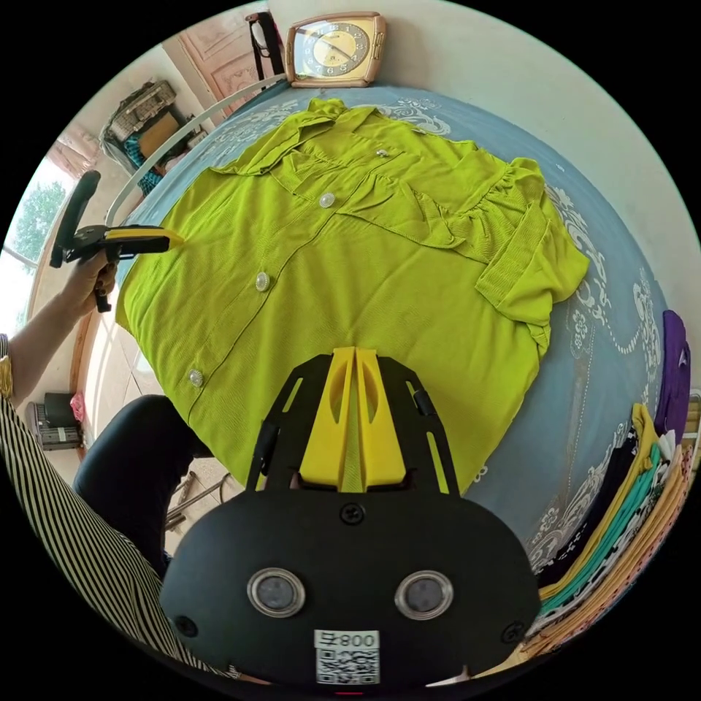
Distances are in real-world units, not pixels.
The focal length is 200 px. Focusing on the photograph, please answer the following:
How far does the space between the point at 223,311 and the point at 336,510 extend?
0.215 meters

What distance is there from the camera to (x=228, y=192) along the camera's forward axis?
0.221 meters

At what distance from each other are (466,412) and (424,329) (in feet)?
0.264

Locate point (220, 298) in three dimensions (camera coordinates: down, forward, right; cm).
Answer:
(-6.1, 19.3, -14.5)

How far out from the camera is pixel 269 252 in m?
0.191

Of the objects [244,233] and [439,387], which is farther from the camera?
[244,233]

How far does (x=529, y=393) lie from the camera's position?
15.2cm

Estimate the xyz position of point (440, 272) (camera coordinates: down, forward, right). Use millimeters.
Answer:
(-78, 175, 83)

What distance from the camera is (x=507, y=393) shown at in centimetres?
15.0

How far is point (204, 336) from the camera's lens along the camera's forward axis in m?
0.188

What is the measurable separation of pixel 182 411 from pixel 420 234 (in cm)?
32.1

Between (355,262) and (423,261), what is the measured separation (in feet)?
0.214

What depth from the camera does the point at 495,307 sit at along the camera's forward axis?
160mm

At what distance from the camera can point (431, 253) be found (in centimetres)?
17.8

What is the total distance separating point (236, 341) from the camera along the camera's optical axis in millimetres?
183

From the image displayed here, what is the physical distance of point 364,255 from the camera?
0.184 meters

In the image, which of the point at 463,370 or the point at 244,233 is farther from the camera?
the point at 244,233

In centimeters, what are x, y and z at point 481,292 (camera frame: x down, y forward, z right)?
(-5.8, 16.5, 12.1)

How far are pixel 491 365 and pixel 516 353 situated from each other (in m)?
0.030

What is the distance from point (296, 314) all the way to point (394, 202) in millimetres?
160
